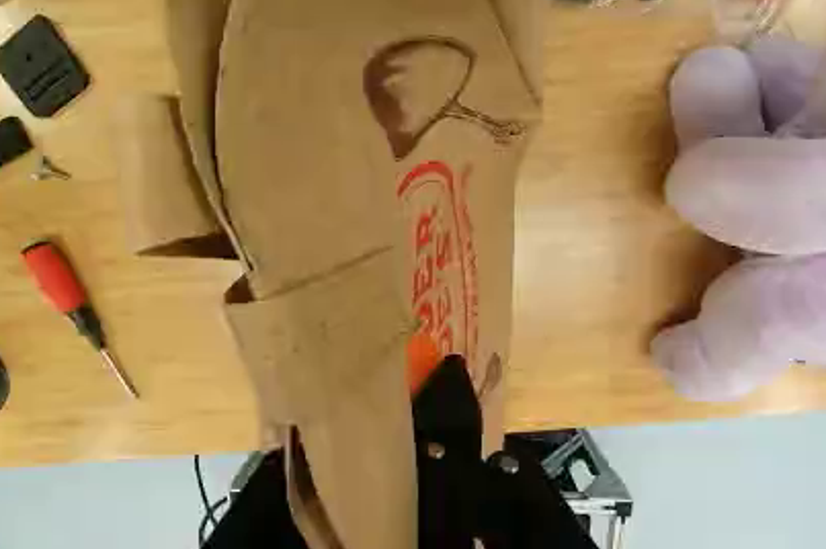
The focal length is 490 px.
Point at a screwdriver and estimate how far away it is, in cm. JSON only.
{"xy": [48, 267], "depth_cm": 43.1}
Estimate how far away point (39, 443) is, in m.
0.49
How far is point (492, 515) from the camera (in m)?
0.12
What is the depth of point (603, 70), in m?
0.41
